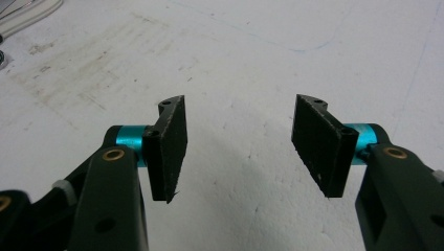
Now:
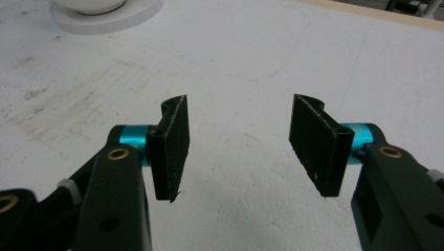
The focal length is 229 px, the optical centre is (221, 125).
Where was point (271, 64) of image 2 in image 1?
[321, 32]
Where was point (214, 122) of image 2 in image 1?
[251, 99]
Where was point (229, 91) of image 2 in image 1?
[270, 62]
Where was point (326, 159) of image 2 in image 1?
on the gripper
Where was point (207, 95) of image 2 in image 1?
[243, 65]
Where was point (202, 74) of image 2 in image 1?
[237, 39]
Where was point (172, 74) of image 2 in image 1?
[200, 36]
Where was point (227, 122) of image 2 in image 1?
[267, 101]
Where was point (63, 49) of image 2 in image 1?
out of view
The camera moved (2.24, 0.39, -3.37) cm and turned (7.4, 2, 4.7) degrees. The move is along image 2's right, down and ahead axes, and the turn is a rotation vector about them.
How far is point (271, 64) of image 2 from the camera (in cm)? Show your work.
Same point in image 1: (321, 32)
Lens distortion: small
Corrected for the turn = (321, 32) rotated by (-7.4, -2, -4.7) degrees = (301, 59)
Disparity in x = 301 - 271 = 30 px
Pixels from centre = 301 - 221 = 80 px
Depth = (focal length * move right - pixels from centre * move ahead) / disparity = (229 * 2.24 - 80 * (-3.37)) / 30 = (512.96 - (-269.6)) / 30 = 782.56 / 30 = 26.1 cm
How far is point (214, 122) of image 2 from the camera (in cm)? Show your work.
Same point in image 1: (251, 99)
Lens distortion: small
Corrected for the turn = (251, 99) rotated by (-7.4, -2, -4.7) degrees = (242, 127)
Disparity in x = 242 - 214 = 28 px
Pixels from centre = 242 - 221 = 21 px
Depth = (focal length * move right - pixels from centre * move ahead) / disparity = (229 * 2.24 - 21 * (-3.37)) / 28 = (512.96 - (-70.77)) / 28 = 583.73 / 28 = 20.8 cm
